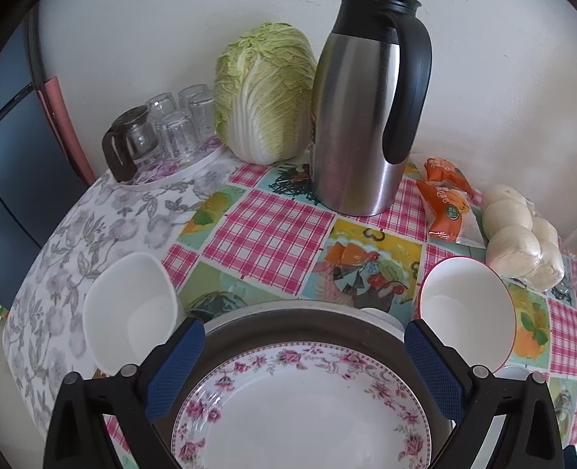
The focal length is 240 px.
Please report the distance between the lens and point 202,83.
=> The range from the camera to point 202,83 is 0.447 meters.
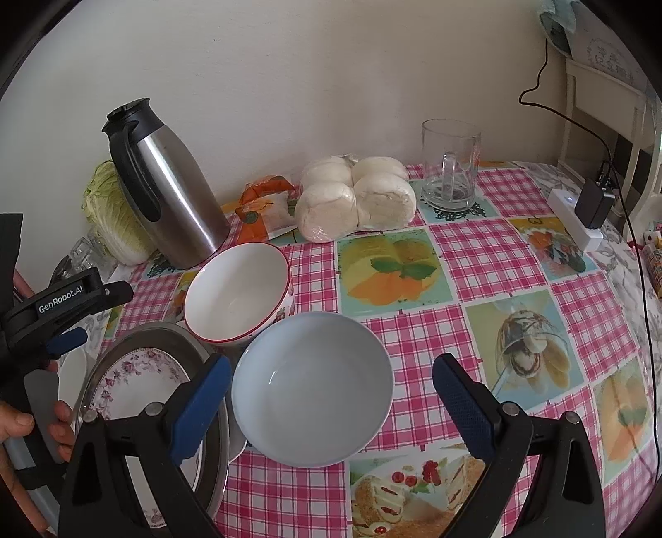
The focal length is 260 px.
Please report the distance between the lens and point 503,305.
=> The range from the camera to point 503,305 is 0.215 meters.
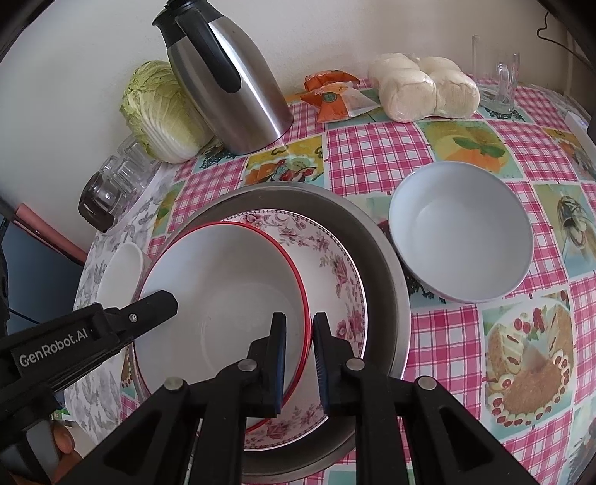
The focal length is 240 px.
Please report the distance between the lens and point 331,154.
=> The range from the camera to point 331,154 is 0.279 meters.
